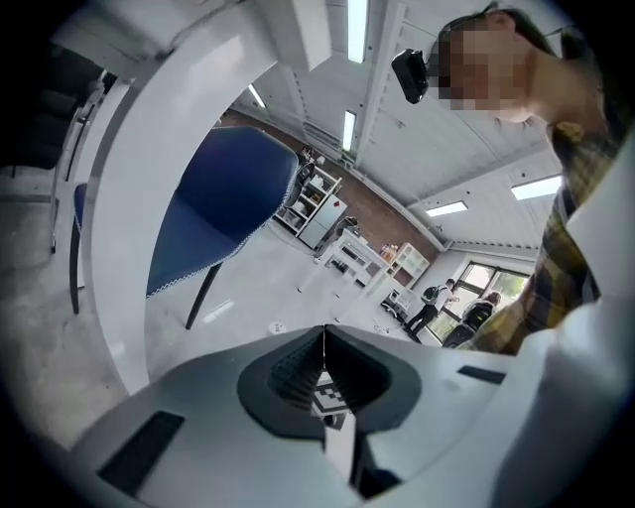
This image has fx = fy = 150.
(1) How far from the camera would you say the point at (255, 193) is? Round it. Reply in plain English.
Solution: Its depth is about 0.4m.
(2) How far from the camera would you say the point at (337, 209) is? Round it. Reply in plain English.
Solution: Its depth is about 3.9m.
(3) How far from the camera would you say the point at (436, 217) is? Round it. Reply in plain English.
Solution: Its depth is about 3.4m.
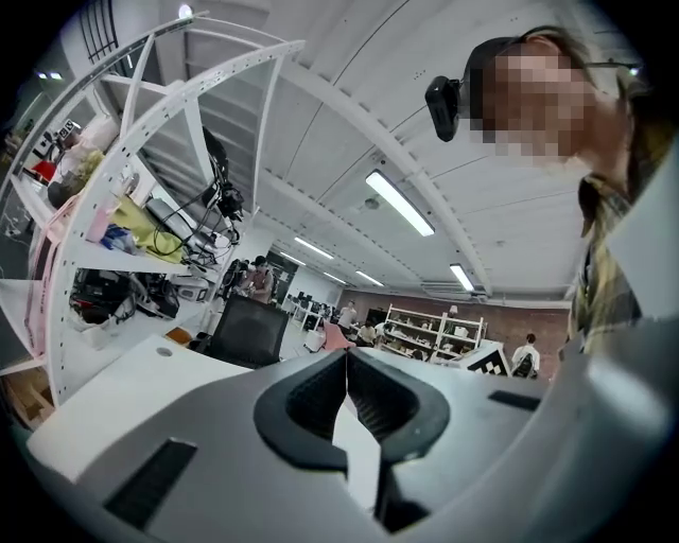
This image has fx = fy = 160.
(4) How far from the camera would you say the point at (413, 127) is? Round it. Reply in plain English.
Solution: Its depth is about 1.2m.
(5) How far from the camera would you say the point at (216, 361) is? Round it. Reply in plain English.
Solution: Its depth is about 0.5m.
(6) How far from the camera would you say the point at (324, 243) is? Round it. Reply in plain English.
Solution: Its depth is about 4.6m.
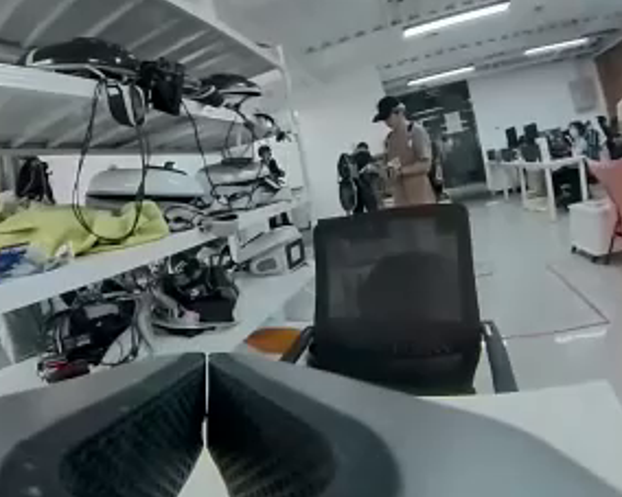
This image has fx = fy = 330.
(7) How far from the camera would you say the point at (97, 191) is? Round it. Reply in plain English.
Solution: Its depth is about 0.9m.
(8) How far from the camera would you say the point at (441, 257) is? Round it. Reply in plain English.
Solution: Its depth is about 1.0m.
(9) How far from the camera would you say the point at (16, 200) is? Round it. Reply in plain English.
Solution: Its depth is about 0.8m.
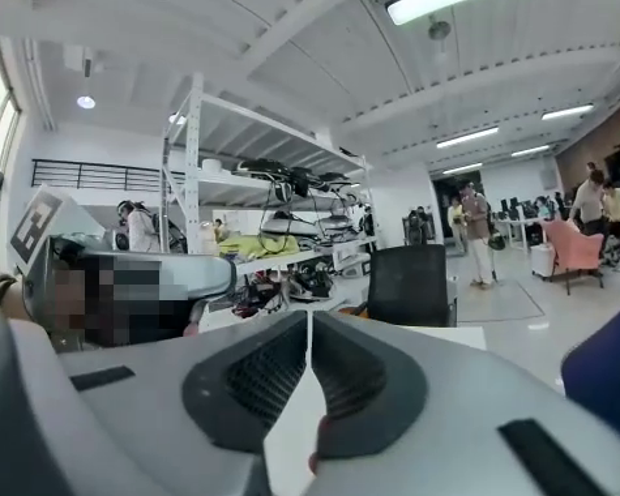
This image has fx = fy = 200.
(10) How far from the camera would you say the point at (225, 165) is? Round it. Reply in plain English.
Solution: Its depth is about 1.6m.
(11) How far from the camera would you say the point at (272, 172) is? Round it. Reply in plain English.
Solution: Its depth is about 1.2m.
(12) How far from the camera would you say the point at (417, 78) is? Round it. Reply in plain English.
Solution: Its depth is about 1.8m.
